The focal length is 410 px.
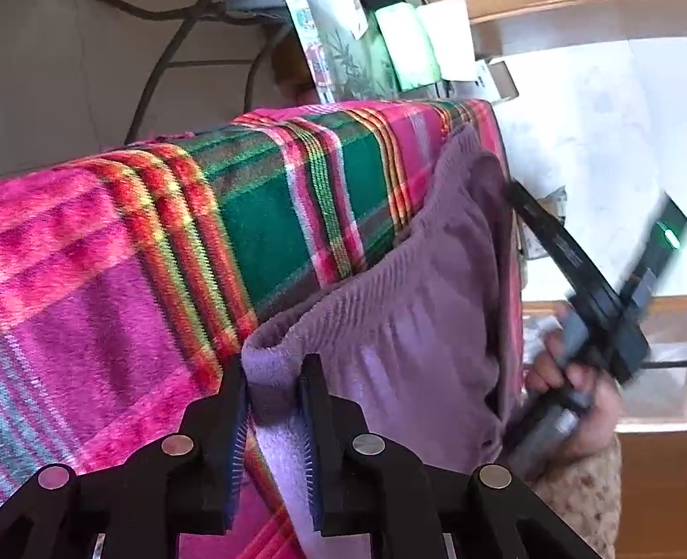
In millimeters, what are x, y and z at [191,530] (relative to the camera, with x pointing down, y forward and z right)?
(50, 65, -27)

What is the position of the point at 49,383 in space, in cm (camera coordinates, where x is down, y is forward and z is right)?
(2.5, 7.4, -6.6)

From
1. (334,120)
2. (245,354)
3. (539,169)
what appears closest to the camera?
(245,354)

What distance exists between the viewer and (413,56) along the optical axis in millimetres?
531

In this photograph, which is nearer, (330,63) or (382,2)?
(330,63)

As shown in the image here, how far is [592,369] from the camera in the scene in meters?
0.253

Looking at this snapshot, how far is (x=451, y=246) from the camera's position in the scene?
27.1 centimetres

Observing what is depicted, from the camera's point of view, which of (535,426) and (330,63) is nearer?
(535,426)

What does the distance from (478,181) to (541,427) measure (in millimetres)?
198

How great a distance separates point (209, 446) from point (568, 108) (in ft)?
5.240

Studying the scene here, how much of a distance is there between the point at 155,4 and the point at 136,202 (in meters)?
1.030

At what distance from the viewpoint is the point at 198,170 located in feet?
0.374

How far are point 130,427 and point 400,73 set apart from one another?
59.1 cm

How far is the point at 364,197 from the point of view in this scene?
0.641 feet

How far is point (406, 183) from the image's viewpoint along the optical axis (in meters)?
0.241

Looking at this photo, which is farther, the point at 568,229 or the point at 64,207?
the point at 568,229

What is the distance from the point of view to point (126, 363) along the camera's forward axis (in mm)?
93

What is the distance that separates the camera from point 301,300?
15.6cm

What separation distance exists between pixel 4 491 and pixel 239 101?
43.88 inches

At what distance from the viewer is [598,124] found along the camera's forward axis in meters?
1.212

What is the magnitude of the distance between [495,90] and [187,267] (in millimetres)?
1460

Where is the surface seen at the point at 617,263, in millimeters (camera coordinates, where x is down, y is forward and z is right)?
(-46, 1331, 1073)

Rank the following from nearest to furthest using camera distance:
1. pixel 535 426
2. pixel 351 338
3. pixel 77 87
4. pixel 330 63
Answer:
pixel 351 338, pixel 535 426, pixel 330 63, pixel 77 87
